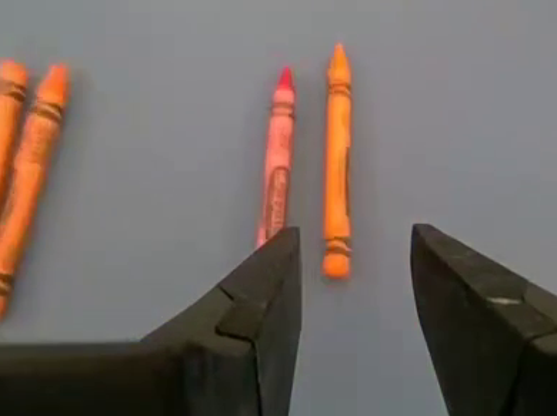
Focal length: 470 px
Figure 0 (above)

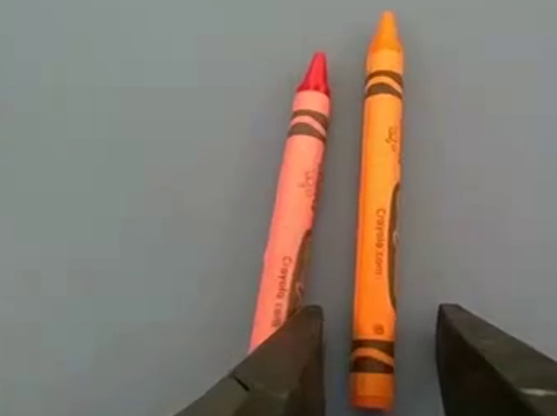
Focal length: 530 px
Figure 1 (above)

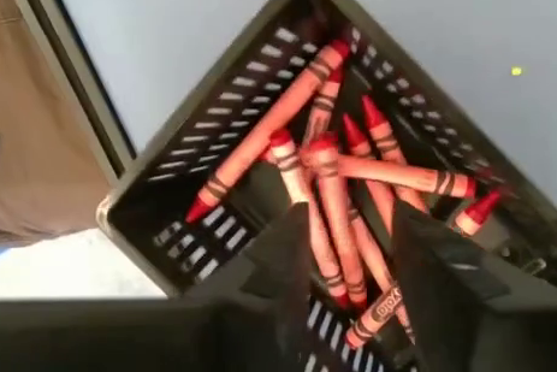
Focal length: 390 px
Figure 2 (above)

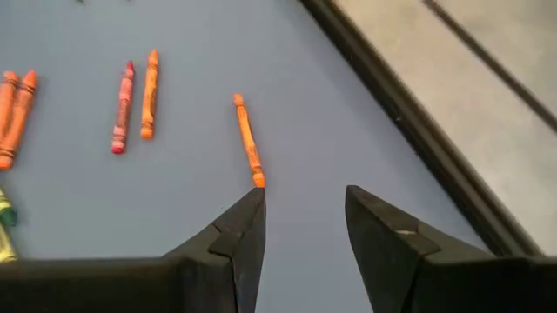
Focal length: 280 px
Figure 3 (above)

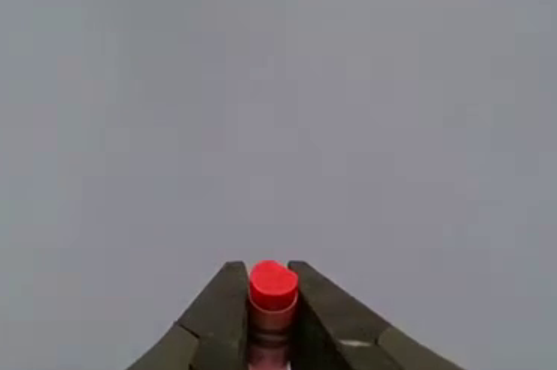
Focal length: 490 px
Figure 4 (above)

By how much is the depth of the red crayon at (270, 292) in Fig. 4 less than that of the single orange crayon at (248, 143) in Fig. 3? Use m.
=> 0.142 m
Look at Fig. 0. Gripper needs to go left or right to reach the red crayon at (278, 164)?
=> Left
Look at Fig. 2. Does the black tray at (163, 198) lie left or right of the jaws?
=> Left
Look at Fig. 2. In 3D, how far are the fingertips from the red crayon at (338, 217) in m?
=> 0.049 m
